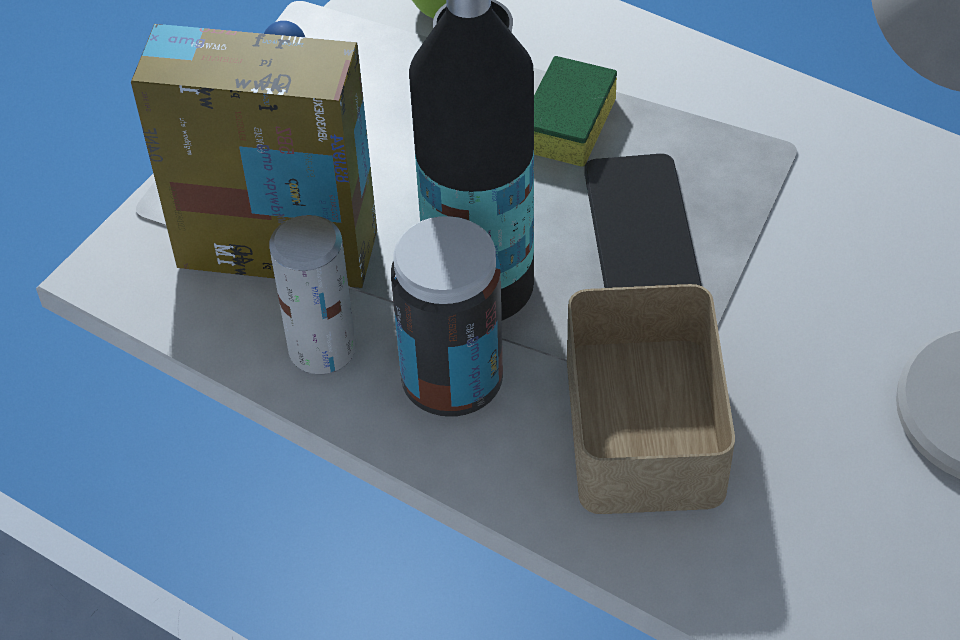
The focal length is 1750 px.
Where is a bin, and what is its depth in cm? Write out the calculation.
Pixel: (648, 399)
Edge pixels: (640, 286), (660, 510)
Size in pixels = √((660 - 640)² + (510 - 286)²) = 225 px
Real size ≈ 17.2 cm
Depth = focal length × real size / size in pixels = 1750 × 17.2 / 225 = 133.8 cm
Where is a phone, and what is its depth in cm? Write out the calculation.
Pixel: (640, 222)
Edge pixels: (595, 231), (685, 215)
Size in pixels = √((685 - 595)² + (231 - 215)²) = 91 px
Real size ≈ 7.6 cm
Depth = focal length × real size / size in pixels = 1750 × 7.6 / 91 = 146.2 cm
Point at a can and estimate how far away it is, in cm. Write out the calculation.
Pixel: (313, 293)
Edge pixels: (279, 300), (348, 289)
Size in pixels = √((348 - 279)² + (300 - 289)²) = 70 px
Real size ≈ 5.2 cm
Depth = focal length × real size / size in pixels = 1750 × 5.2 / 70 = 130.0 cm
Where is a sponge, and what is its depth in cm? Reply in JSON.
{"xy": [572, 109], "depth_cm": 148.1}
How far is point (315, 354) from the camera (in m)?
1.33
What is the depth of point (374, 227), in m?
1.43
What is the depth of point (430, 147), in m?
1.24
